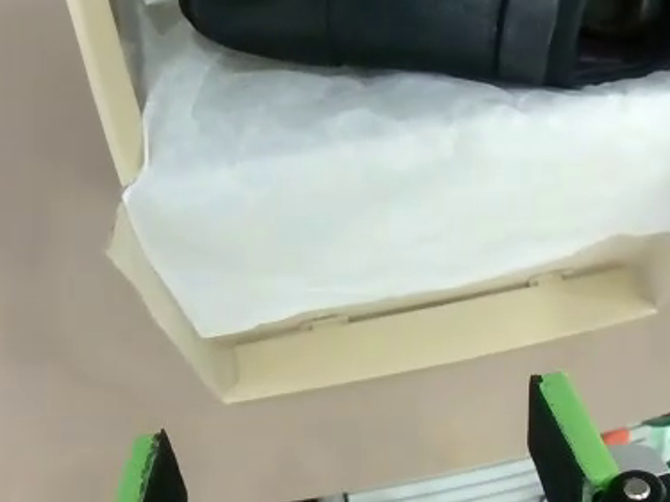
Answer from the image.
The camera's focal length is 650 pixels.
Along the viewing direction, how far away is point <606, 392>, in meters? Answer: 0.551 meters.
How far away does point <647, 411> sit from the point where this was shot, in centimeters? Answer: 57.4 centimeters.
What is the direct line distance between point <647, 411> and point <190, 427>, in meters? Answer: 0.430 meters.
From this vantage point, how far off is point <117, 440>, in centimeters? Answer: 50.1 centimeters.
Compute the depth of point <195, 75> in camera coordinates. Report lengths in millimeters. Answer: 294 millimeters.
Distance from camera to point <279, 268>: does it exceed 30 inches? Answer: No.
